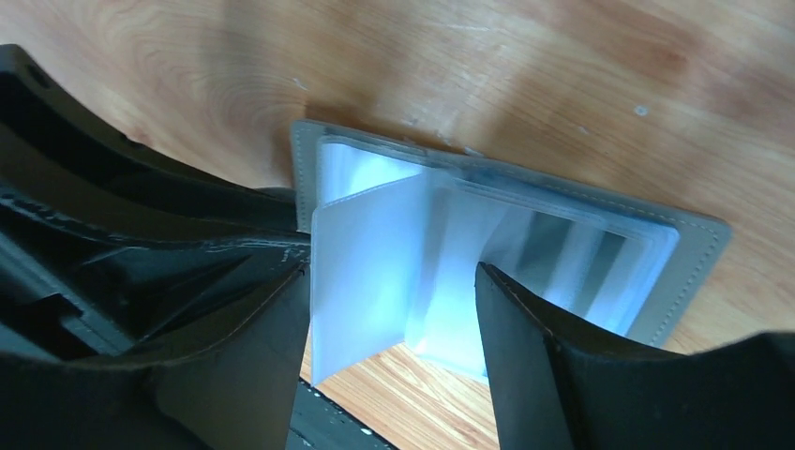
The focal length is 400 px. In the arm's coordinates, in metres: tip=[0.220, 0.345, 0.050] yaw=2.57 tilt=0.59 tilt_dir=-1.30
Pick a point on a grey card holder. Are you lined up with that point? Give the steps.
Grey card holder: at (428, 211)
Spot straight below the gripper: (393, 254)
Error right in the image ≈ 0.009 m
Error up in the image ≈ 0.015 m
Image right, in the arm's axes = (cos(yaw), sin(yaw)) = (cos(2.57), sin(2.57)) = (-0.841, 0.541)
Image up, in the arm's axes = (-sin(yaw), cos(yaw)) = (-0.541, -0.841)
Move = error right * image right + error up * image up = 0.009 * (-0.841, 0.541) + 0.015 * (-0.541, -0.841) = (-0.016, -0.008) m
Target = tip + move = (0.220, 0.345) + (-0.016, -0.008) = (0.204, 0.337) m
Distance to move = sqrt((-0.016)^2 + (-0.008)^2) = 0.018 m
Lined up (within 0.02 m)? 0.018 < 0.02, so yes
